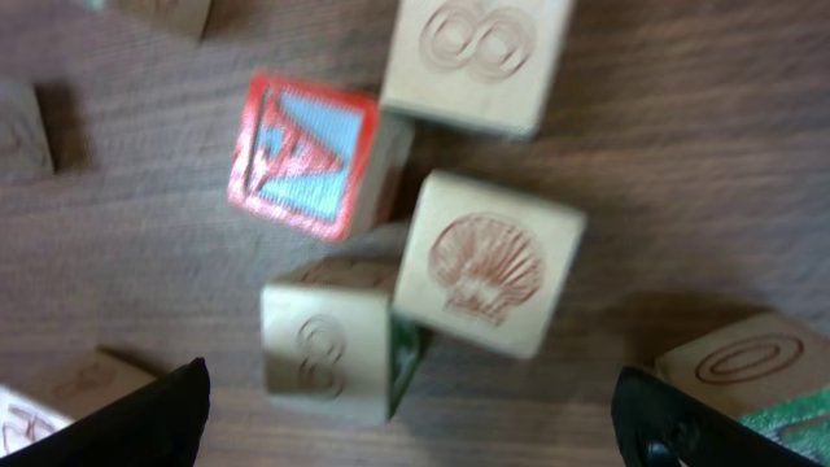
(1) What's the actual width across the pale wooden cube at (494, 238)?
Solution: 3.0 cm
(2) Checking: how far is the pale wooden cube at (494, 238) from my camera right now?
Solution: 8.1 cm
